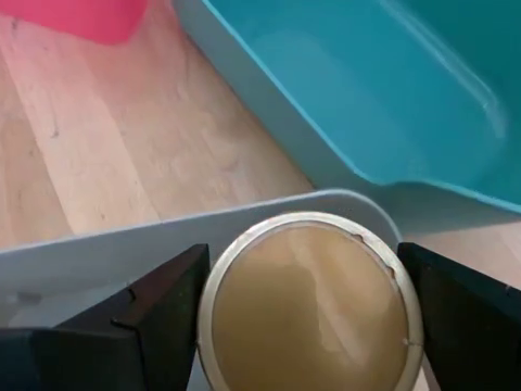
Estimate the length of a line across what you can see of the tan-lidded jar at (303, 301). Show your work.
Physical span ≈ 5.5 cm
Edges: (201, 301), (417, 301)
Span in the image = 417 - 201 = 216 px
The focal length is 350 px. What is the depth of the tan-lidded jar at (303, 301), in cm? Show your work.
Depth = focal length · physical span / span in the image = 350 · 5.5 / 216 = 8.9 cm
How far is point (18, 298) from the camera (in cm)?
17.4
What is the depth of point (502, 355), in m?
0.063
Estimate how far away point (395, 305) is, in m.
0.087
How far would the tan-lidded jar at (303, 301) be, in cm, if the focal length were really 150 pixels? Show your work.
Depth = focal length · physical span / span in the image = 150 · 5.5 / 216 = 3.8 cm
